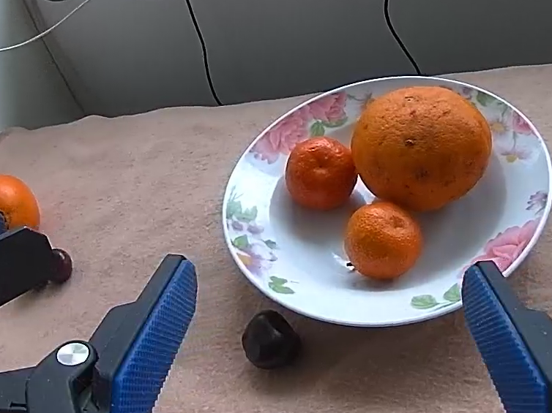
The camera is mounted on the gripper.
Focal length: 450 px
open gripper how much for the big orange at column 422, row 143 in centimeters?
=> 7.0 cm
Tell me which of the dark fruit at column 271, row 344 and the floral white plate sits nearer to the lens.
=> The dark fruit
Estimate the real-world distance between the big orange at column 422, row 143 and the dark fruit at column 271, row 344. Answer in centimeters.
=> 11.6 cm
